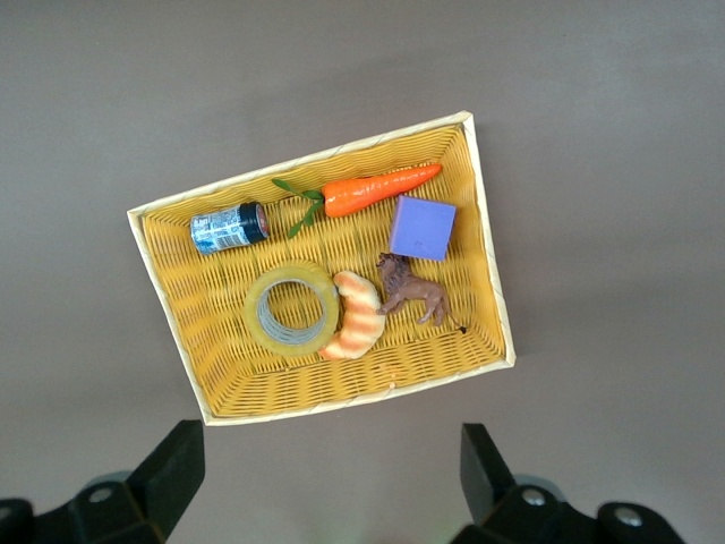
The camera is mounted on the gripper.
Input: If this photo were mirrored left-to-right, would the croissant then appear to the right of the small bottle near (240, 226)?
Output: no
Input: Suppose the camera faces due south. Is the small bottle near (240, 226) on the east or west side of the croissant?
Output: east
